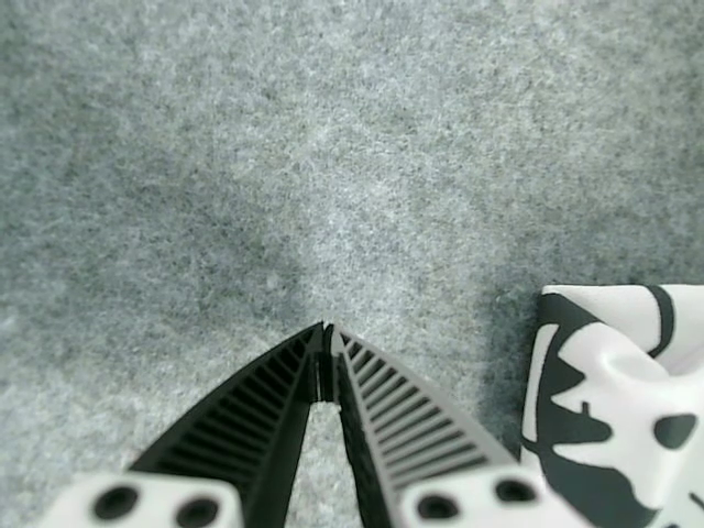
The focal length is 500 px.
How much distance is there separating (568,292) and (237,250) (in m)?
0.086

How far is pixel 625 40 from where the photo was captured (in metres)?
0.133

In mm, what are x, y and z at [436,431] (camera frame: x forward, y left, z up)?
(84, -15, -29)

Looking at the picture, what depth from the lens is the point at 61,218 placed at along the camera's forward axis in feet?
0.404

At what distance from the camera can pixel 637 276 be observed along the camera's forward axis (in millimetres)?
139

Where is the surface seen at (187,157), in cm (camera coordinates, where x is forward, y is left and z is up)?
(12.4, 3.9, 2.5)

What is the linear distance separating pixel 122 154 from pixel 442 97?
82mm

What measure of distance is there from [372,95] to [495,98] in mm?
33

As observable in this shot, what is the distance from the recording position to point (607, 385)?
4.48 inches

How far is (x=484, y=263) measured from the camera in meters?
0.134

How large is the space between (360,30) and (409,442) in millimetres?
98

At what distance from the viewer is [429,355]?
13.4 centimetres

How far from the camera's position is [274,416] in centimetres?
9.3

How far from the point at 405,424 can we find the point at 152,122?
9.2 centimetres

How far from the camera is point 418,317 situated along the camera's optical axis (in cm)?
13.3

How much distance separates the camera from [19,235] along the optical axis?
123mm

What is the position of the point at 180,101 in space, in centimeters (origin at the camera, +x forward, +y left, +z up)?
(12.3, 4.0, 3.9)

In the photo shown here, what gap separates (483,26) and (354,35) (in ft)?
0.110
